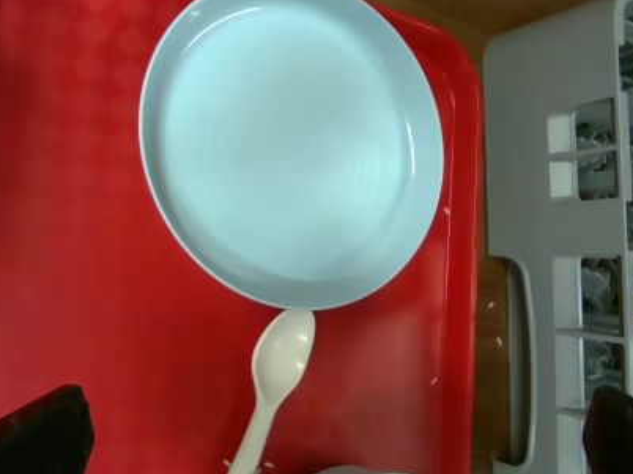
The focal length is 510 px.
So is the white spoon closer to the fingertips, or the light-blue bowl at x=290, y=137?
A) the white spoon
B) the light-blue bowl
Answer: A)
